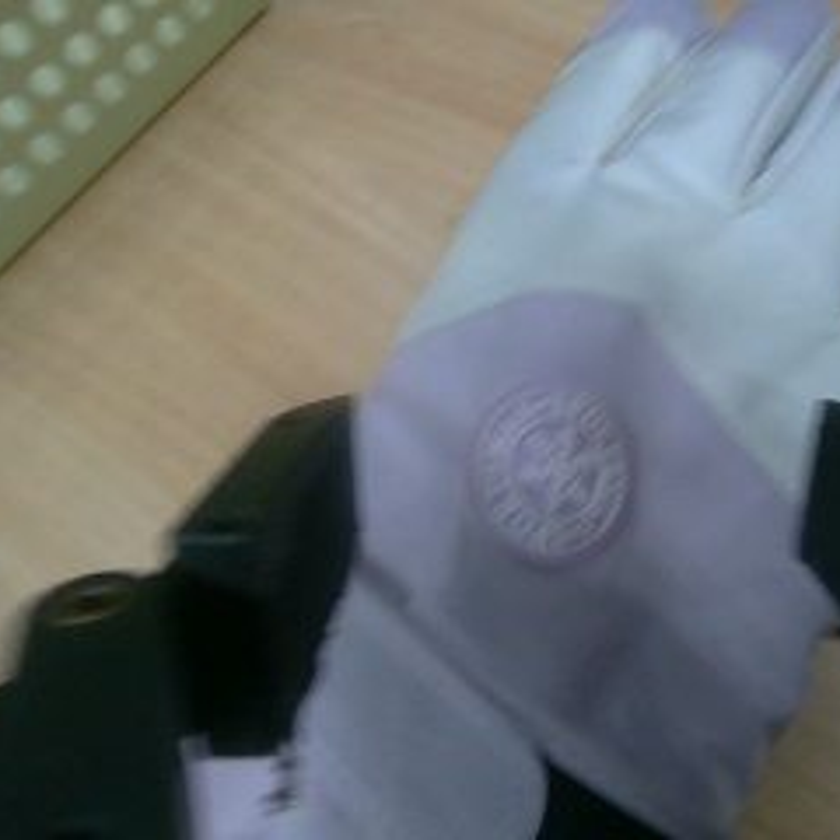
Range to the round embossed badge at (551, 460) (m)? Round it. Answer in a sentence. The round embossed badge at (551, 460) sits 0.13 m from the camera.
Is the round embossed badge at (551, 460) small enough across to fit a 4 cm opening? yes
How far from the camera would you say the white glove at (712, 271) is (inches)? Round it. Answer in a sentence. Looking through the camera, the white glove at (712, 271) is about 5 in away.
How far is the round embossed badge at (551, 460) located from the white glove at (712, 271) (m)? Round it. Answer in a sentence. A straight line from the round embossed badge at (551, 460) to the white glove at (712, 271) would be 0.05 m long.
